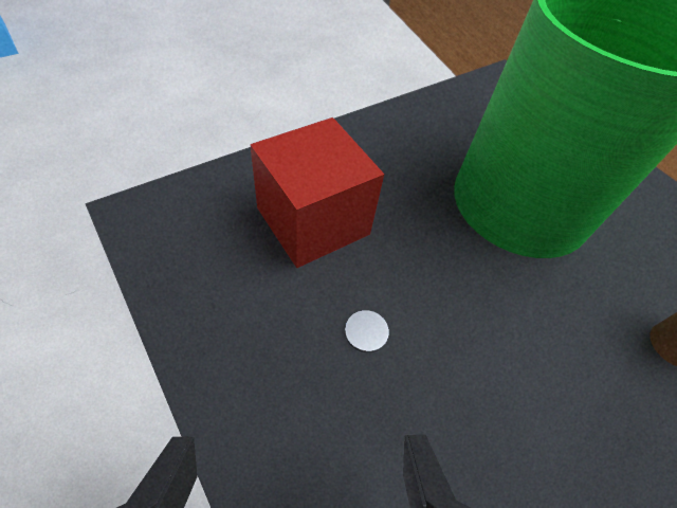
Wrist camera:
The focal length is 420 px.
<question>The mug at [572, 123] is how far from the point at [135, 21]?
[1] 141cm
[2] 33cm
[3] 16cm
[4] 68cm</question>
<answer>2</answer>
<question>Does the point at [235, 333] lie beyond 10cm of the camera?
[1] No
[2] Yes</question>
<answer>2</answer>
<question>How far is the cube at [315, 189] from where the picture was taken?
[1] 9cm
[2] 18cm</question>
<answer>2</answer>
<question>How far does the mug at [572, 123] lie from the point of view of this shot?
[1] 5cm
[2] 9cm
[3] 3cm
[4] 17cm</question>
<answer>4</answer>
<question>Say which is nearer to the lens: the point at [220, 307] or the point at [135, 21].
[1] the point at [220, 307]
[2] the point at [135, 21]</question>
<answer>1</answer>
